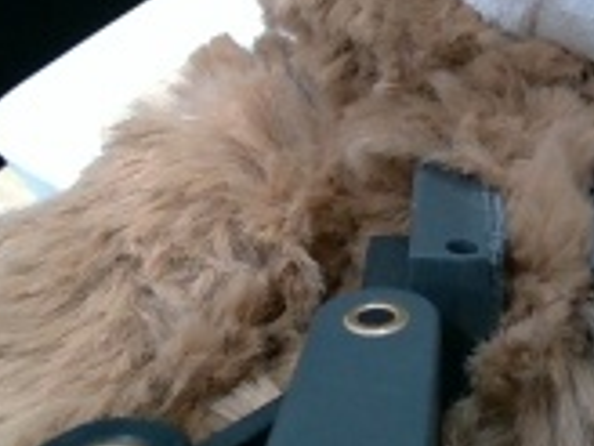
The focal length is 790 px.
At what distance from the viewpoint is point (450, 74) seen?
0.09 metres

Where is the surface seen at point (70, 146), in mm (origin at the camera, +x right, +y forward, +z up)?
(-106, 406, 37)

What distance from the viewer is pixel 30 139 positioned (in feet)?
1.30

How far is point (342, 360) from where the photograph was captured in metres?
0.07

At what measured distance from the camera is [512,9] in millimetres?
88

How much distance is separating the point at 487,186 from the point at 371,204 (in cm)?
1.6

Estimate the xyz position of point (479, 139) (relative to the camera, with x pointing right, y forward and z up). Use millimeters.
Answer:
(22, 91, 10)

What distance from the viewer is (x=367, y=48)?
0.10 meters

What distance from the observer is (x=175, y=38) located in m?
0.43

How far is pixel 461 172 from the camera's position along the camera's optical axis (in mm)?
90

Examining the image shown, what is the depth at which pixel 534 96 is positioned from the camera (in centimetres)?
9.1

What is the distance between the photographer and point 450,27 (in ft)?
0.31

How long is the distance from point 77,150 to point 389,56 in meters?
0.33

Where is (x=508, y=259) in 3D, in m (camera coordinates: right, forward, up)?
(0.022, 0.081, -0.004)

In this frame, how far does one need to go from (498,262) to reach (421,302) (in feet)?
0.03
